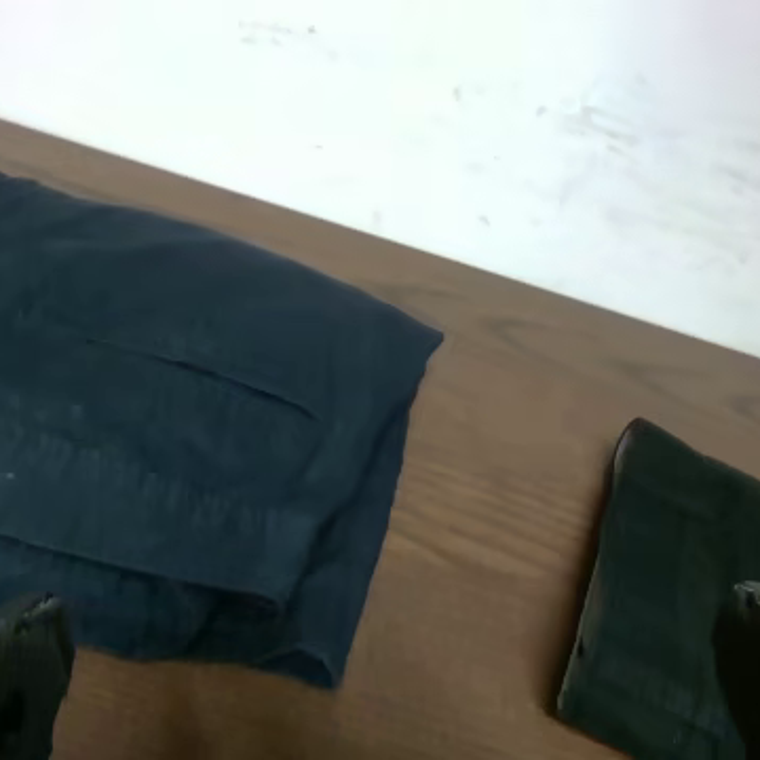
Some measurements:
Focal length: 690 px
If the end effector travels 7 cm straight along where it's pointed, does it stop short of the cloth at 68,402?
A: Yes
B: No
A: Yes

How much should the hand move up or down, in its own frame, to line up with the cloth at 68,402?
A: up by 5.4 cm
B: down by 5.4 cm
B: down by 5.4 cm

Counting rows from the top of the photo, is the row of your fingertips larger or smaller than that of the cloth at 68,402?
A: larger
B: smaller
A: larger

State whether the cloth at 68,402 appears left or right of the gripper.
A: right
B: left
B: left

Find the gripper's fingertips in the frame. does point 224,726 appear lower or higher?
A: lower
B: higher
A: lower

